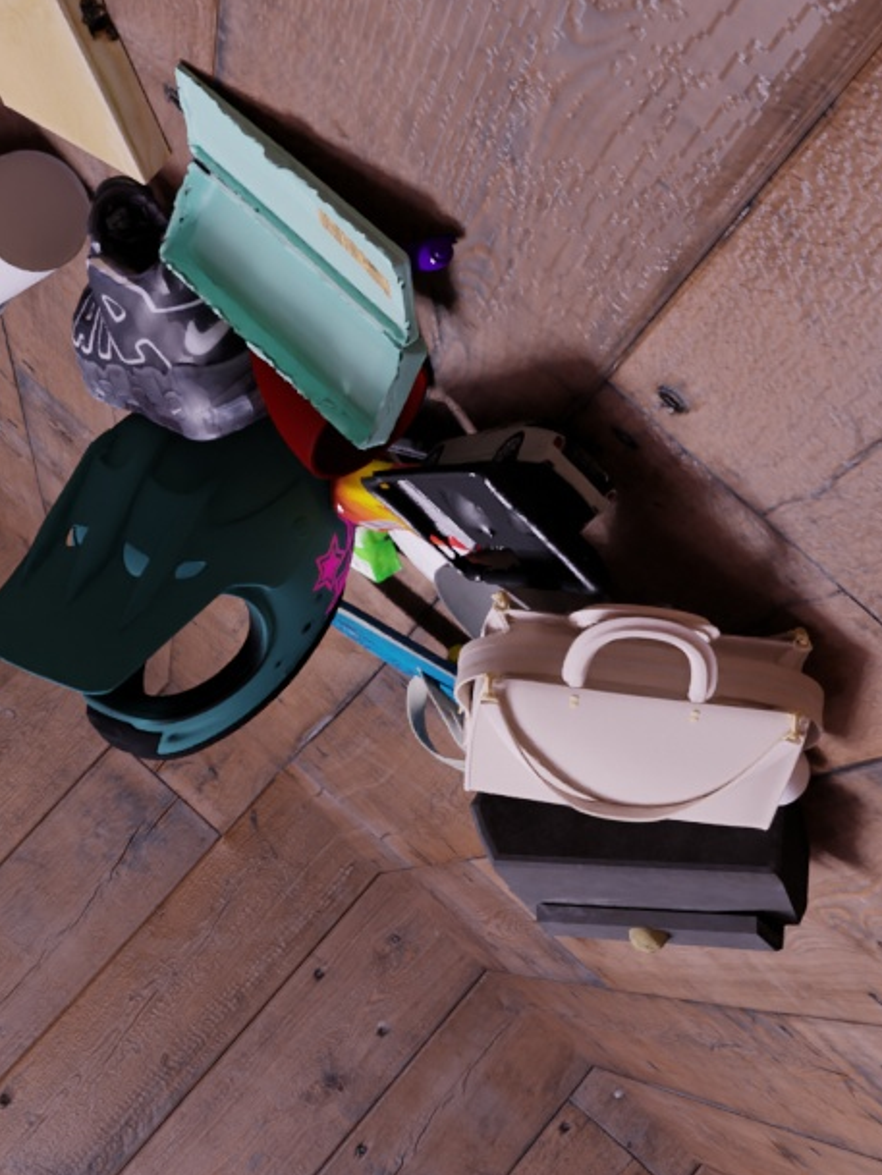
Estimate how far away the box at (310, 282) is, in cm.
92.2
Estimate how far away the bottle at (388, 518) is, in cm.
111.0
